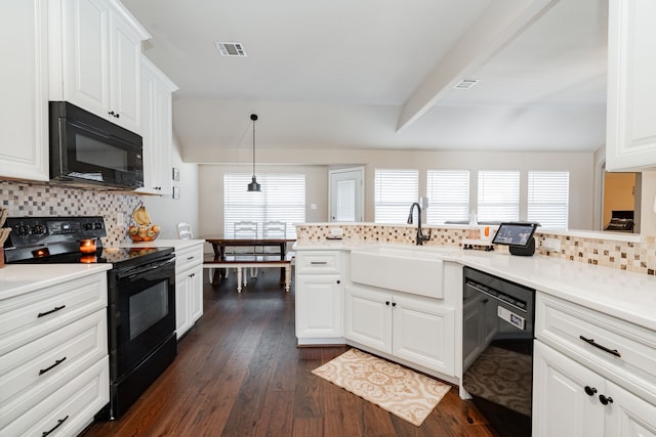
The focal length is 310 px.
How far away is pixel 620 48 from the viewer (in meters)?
1.14

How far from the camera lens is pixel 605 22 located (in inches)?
101

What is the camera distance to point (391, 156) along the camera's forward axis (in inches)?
231

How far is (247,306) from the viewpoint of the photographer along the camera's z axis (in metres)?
3.71

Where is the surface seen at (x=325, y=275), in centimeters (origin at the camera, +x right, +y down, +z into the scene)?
(-2, 47, 254)

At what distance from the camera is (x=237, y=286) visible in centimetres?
469

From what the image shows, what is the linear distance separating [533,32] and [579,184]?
4.62 metres

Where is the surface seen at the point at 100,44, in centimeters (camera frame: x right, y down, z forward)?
(-139, -107, 190)

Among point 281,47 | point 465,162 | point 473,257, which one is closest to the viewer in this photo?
point 473,257

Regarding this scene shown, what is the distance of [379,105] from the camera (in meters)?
4.89

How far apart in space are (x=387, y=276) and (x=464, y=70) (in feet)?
6.51

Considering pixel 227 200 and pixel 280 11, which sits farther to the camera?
pixel 227 200

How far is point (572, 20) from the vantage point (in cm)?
257

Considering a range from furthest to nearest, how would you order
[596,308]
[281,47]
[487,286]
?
1. [281,47]
2. [487,286]
3. [596,308]

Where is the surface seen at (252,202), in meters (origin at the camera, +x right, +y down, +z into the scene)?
(-1.58, -0.34, 6.52)

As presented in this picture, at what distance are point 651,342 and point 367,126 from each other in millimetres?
4794

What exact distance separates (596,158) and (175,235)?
25.4 feet

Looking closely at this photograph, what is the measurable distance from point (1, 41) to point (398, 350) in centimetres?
265

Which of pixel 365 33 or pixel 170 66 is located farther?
pixel 170 66

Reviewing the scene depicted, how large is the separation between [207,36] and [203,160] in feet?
10.1

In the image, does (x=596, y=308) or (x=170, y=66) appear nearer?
(x=596, y=308)

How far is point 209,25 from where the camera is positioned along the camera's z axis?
2615 millimetres

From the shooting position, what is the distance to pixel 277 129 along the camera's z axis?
5242 millimetres
